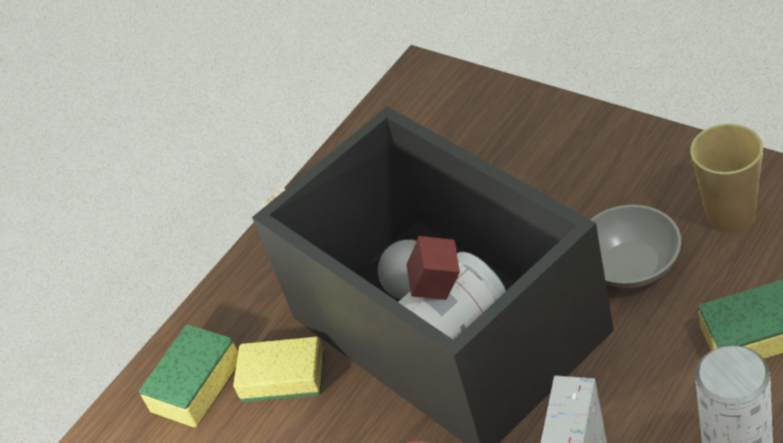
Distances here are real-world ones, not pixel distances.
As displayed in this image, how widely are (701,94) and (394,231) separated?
1213 mm

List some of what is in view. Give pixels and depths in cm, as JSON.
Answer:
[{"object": "sponge", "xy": [190, 375], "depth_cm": 155.2}, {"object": "cup", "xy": [728, 189], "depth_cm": 151.4}]

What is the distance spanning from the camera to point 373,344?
1478mm

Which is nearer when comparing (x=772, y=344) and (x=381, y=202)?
(x=772, y=344)

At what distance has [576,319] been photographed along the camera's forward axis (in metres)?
1.46

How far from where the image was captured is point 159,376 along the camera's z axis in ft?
5.12

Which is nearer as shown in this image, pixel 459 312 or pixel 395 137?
pixel 459 312

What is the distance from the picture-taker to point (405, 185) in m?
1.64

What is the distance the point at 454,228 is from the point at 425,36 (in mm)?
1424

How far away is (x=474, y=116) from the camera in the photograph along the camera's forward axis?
1.79 m

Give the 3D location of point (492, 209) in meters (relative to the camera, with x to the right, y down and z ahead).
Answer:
(0.106, -0.012, 1.518)

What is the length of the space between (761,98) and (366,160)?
1.31m

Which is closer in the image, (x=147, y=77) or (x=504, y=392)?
(x=504, y=392)

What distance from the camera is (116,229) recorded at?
9.168ft

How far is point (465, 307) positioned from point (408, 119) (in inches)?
8.57

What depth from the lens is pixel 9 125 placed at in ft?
10.12

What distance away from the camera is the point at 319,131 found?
2.86m

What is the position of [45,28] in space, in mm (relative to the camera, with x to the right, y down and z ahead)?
(-789, -442, 3298)
